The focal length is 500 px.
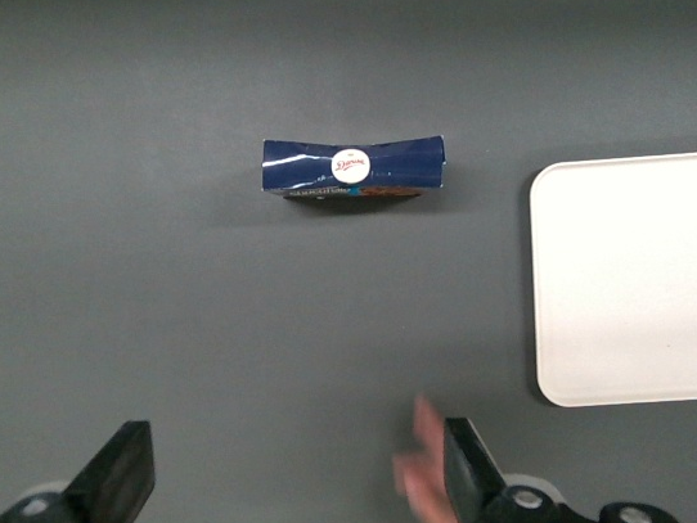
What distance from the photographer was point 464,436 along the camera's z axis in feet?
0.443

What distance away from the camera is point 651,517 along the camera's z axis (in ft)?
0.313

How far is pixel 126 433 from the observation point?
136 mm

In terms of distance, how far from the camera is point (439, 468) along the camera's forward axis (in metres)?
0.415

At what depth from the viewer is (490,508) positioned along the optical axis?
0.328 feet

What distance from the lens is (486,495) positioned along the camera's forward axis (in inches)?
4.39
